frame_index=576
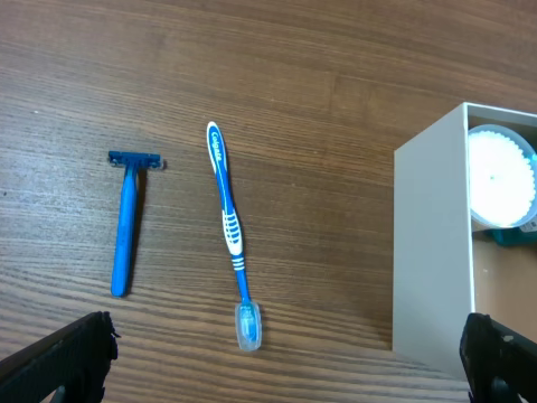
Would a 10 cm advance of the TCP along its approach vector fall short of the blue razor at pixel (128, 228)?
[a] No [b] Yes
b
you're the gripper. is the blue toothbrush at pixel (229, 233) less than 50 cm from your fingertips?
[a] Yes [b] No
a
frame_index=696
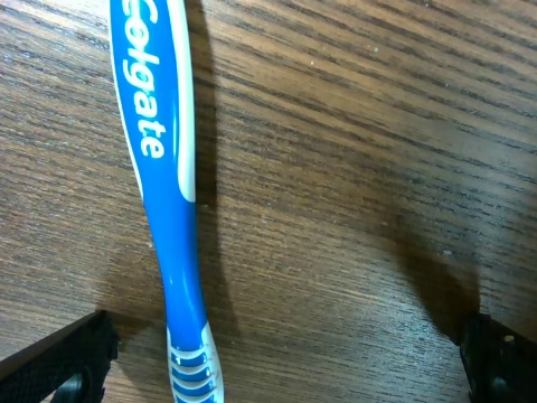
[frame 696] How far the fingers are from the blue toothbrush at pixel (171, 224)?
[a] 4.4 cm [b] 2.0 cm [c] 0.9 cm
a
